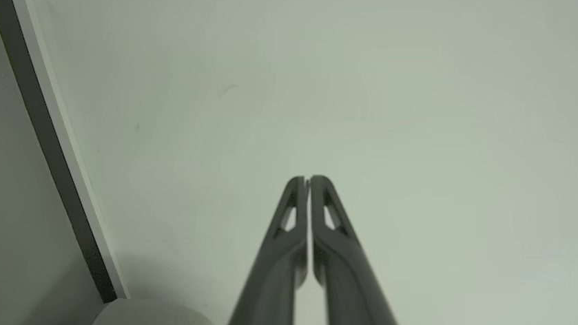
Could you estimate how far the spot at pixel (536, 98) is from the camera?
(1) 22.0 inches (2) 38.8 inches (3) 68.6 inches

(1) 22.0 inches

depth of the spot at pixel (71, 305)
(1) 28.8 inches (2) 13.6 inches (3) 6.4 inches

(1) 28.8 inches

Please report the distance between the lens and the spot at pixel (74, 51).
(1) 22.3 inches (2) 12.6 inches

(1) 22.3 inches

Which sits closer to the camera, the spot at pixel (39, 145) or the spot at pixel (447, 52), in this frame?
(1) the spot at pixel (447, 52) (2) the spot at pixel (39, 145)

(1) the spot at pixel (447, 52)

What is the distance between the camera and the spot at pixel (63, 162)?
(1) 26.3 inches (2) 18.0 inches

(1) 26.3 inches

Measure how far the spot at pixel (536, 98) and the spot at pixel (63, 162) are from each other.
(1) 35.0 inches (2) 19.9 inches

(1) 35.0 inches

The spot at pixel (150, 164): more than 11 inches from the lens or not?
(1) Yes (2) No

(1) Yes

